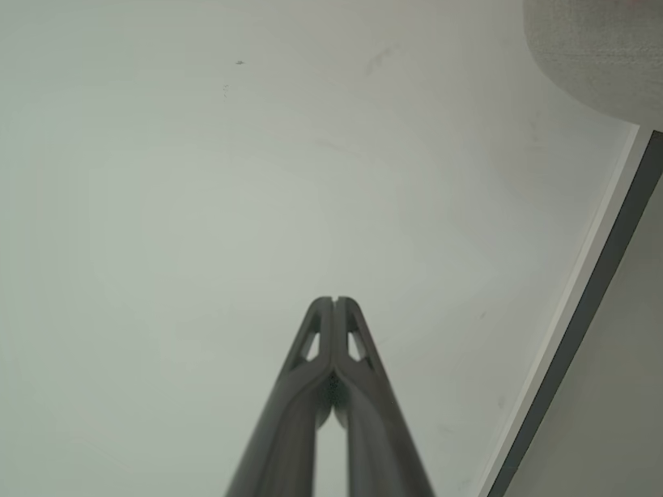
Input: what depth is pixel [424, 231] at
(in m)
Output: 0.589 metres
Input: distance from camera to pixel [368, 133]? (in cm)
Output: 53.1 centimetres
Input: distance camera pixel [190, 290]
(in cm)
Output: 61.1 centimetres
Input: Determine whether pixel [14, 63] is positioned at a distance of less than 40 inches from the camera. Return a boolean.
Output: true
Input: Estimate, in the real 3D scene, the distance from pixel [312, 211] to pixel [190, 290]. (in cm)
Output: 22.9 centimetres
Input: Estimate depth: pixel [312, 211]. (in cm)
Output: 56.9 centimetres
